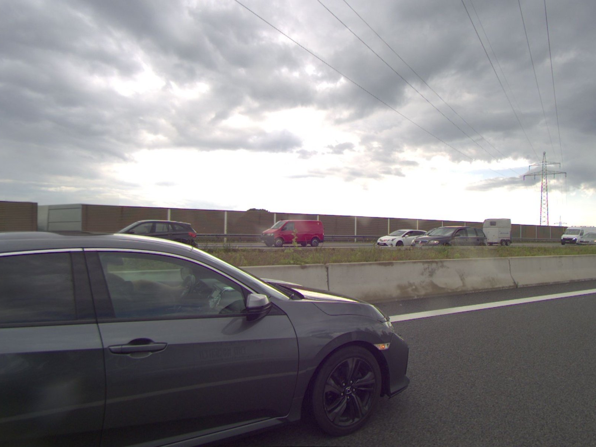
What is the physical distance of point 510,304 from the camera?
7241mm

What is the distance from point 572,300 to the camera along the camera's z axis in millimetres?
7606

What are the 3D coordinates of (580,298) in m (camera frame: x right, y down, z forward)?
(6.25, 1.60, 7.90)

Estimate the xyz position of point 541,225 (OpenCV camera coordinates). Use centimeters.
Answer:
(4312, 33, 6350)

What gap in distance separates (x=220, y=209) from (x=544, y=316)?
1189 inches

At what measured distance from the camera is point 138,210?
101 ft

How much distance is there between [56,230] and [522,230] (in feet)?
210

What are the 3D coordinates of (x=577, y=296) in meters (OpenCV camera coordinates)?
(6.45, 1.62, 8.25)

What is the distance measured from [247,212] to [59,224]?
591 inches

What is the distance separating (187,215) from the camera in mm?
32658

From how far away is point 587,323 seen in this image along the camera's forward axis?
230 inches

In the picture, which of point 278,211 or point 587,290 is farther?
point 278,211

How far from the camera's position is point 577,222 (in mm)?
48569

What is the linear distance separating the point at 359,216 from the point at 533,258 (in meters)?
31.0

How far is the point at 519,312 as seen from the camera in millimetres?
6535

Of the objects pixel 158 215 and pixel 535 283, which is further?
pixel 158 215

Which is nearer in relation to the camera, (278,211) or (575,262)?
(575,262)

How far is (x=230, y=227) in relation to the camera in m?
34.5

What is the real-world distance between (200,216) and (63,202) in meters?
10.3

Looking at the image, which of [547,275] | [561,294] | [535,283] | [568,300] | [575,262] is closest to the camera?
[568,300]

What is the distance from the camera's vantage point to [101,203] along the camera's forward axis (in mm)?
29620

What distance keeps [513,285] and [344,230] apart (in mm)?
31165

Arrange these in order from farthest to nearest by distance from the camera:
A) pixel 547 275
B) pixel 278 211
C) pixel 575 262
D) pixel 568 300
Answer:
pixel 278 211, pixel 575 262, pixel 547 275, pixel 568 300
